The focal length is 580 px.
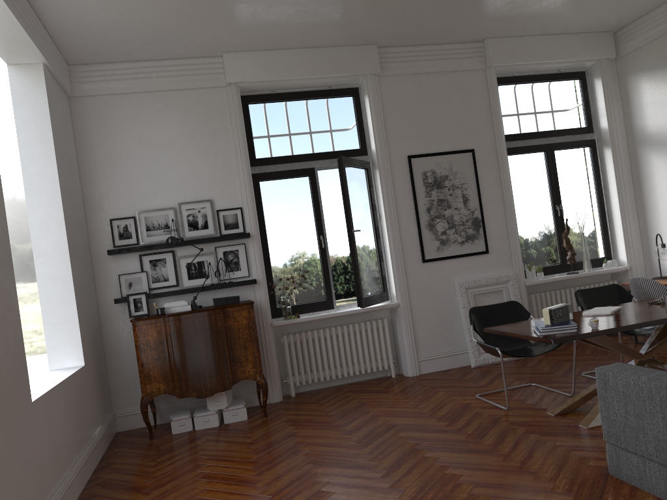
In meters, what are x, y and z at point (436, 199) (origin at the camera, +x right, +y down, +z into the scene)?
(1.26, -0.78, 7.11)

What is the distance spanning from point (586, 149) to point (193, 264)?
18.0 ft

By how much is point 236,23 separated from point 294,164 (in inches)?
70.6

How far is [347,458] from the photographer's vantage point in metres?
4.39

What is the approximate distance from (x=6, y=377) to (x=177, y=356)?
249 cm

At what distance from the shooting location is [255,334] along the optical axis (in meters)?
5.96

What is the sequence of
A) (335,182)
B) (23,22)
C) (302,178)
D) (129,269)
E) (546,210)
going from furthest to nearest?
(335,182) → (546,210) → (302,178) → (129,269) → (23,22)

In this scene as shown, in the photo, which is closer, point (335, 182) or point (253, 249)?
point (253, 249)

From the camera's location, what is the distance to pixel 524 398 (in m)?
5.35

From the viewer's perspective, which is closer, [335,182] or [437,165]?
[437,165]

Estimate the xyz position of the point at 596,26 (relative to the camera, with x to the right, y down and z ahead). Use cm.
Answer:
(333, -299, 732)

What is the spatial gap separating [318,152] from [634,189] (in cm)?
428

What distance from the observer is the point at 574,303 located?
762 centimetres

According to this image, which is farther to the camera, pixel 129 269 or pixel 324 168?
pixel 324 168

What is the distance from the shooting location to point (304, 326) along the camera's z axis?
710 centimetres

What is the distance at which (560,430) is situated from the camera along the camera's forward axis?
4352mm

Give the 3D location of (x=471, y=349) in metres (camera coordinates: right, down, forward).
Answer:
(1.66, 1.05, 6.97)

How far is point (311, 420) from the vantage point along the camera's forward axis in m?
5.62

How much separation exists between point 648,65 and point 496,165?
7.37 ft

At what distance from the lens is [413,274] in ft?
23.0

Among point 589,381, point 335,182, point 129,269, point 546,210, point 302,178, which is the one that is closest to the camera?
point 589,381

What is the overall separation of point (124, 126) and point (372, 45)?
119 inches

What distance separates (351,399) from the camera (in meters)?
6.23
